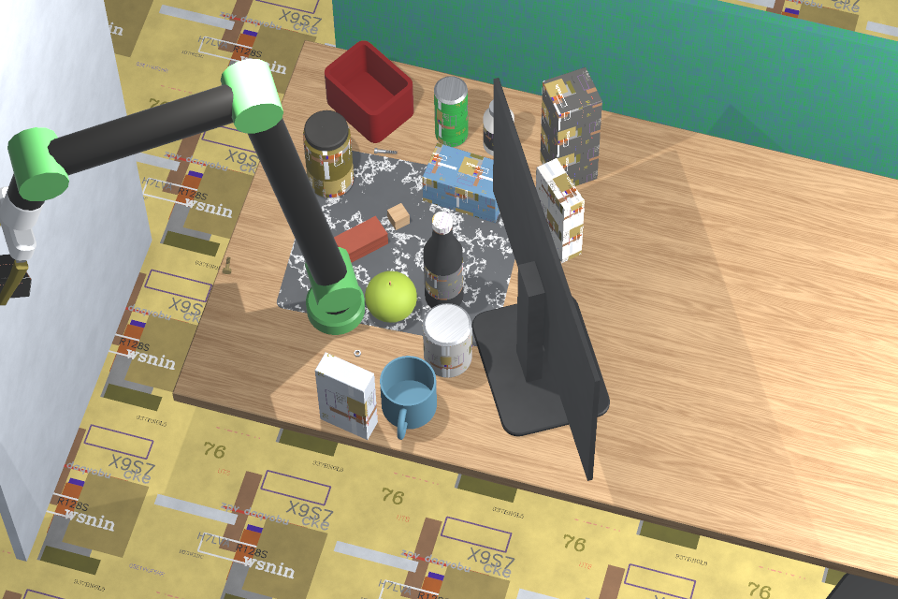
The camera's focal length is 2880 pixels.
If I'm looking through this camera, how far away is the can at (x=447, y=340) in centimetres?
Around 433cm
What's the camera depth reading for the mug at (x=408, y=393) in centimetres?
Around 441cm
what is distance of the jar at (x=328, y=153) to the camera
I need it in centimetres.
Around 447cm
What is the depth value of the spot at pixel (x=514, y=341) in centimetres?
Around 445cm
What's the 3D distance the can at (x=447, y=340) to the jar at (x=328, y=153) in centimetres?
Around 37cm
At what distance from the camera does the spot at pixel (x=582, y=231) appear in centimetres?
Around 447cm
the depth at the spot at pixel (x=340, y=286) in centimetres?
Around 436cm
